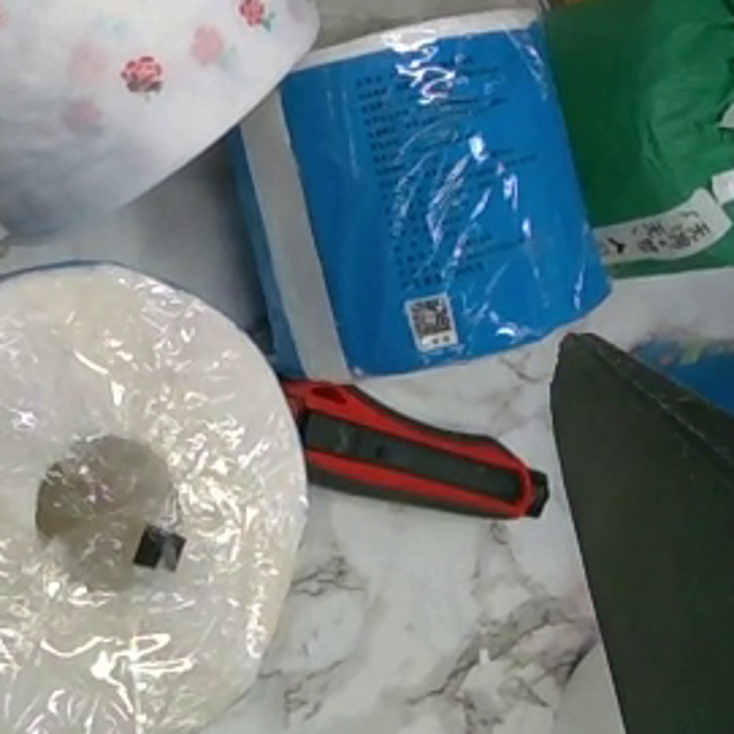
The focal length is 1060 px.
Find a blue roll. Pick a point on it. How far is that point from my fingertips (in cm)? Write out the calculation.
Where the fingertips would meet: pixel (243, 360), depth ≈ 14.9 cm
Blue roll: pixel (410, 199), depth ≈ 31.0 cm
Forward = object depth − fingertip depth = 31.0 − 14.9 = 16.1 cm
Right of the fingertips ≈ 4.2 cm
Down from the fingertips ≈ -2.7 cm
Straight-line distance = √(forward² + right² + down²) = √(16.1² + 4.2² + (-2.7)²) = 16.9 cm
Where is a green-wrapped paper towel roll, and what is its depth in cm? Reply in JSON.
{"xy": [700, 120], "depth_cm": 35.7}
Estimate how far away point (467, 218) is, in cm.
31.2
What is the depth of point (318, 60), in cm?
31.2
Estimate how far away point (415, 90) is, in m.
0.310
